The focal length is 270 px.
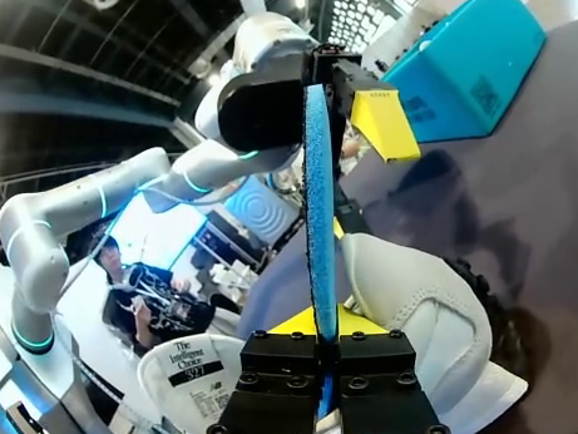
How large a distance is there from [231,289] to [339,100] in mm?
4144

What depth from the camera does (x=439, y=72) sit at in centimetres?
24.9

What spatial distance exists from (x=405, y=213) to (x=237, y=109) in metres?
0.26

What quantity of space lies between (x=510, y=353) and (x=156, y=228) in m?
2.28

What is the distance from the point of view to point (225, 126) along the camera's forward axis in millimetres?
204

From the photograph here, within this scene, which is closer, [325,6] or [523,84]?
[523,84]

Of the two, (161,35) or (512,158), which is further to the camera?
(161,35)

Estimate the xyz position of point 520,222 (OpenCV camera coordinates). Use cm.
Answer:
(18.0, 0.6, 14.8)

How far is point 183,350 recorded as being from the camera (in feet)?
0.44

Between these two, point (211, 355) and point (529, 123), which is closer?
point (211, 355)

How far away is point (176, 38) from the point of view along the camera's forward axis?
425.4 cm

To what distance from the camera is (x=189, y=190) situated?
540 mm

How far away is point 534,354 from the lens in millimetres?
82

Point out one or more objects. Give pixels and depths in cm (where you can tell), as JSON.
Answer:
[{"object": "insole", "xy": [317, 152]}, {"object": "shoe", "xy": [413, 302], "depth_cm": 8.9}]

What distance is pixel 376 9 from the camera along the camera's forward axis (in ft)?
17.04

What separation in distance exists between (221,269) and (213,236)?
58.2 centimetres

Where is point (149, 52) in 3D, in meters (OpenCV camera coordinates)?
(-2.968, -3.220, 4.028)

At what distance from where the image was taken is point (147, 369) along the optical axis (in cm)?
11.7
